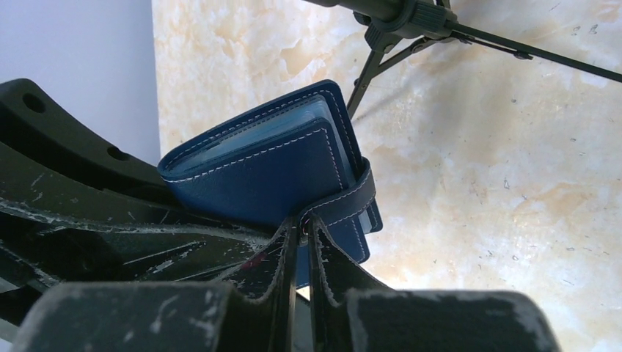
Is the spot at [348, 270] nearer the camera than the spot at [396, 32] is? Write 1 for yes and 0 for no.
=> 1
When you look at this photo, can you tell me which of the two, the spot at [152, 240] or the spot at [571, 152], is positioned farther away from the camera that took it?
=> the spot at [571, 152]
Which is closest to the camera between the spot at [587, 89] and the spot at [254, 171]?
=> the spot at [254, 171]
